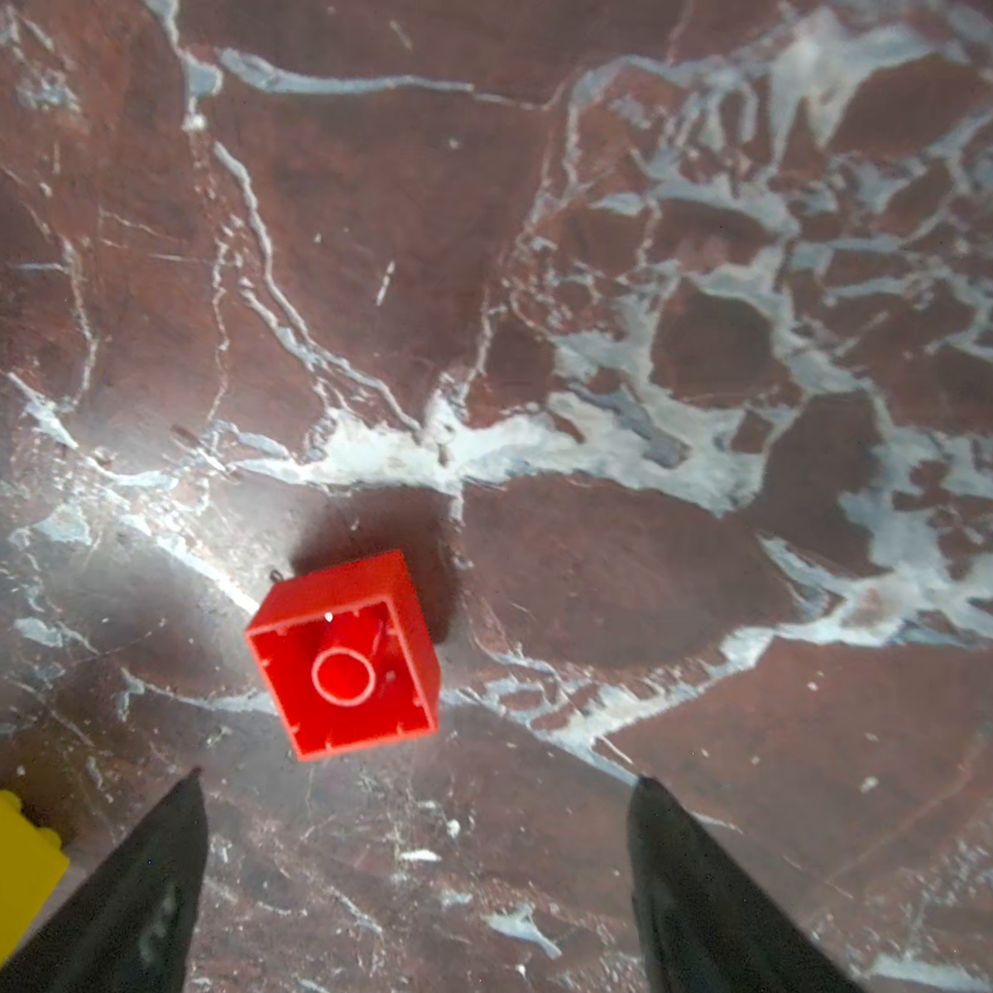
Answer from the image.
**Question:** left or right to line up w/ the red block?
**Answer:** The answer is left.

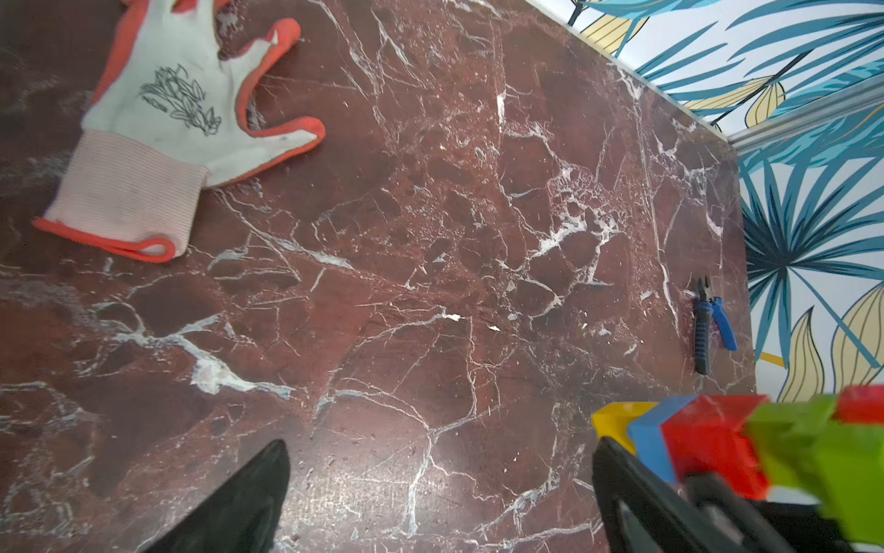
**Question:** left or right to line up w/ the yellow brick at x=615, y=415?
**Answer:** The answer is right.

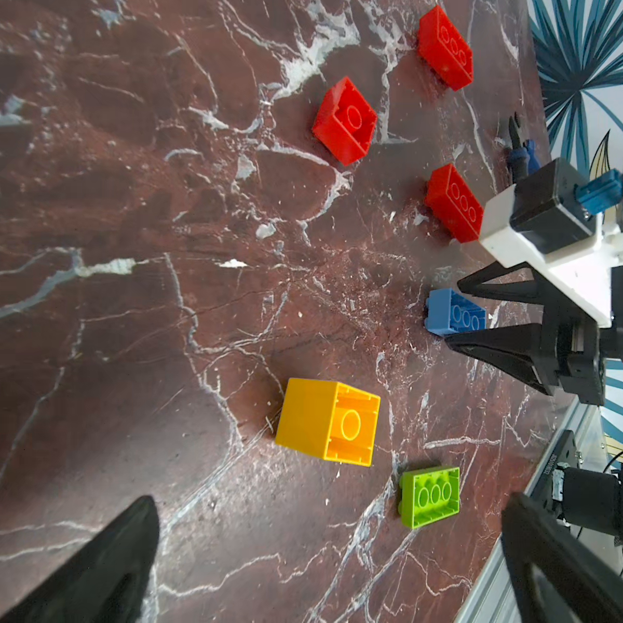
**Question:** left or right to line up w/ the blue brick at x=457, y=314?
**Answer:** The answer is right.

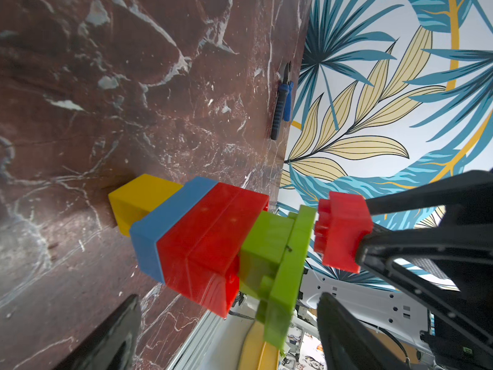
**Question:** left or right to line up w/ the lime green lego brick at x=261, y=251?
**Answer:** The answer is right.

